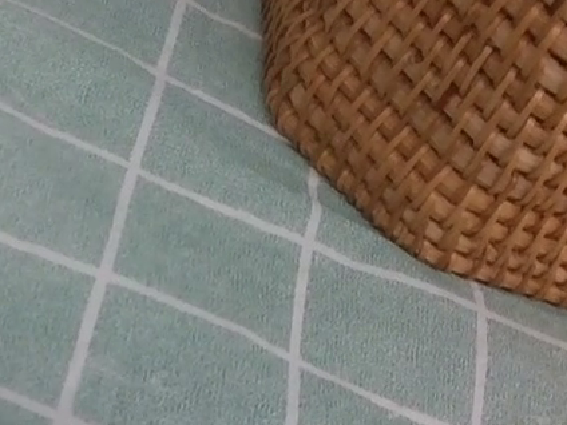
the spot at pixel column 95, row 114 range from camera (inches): 11.9
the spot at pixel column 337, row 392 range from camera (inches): 10.8
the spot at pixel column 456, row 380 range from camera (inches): 11.7
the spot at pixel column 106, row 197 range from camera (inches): 11.2
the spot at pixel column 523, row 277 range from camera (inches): 12.8
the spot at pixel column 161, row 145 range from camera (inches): 12.1
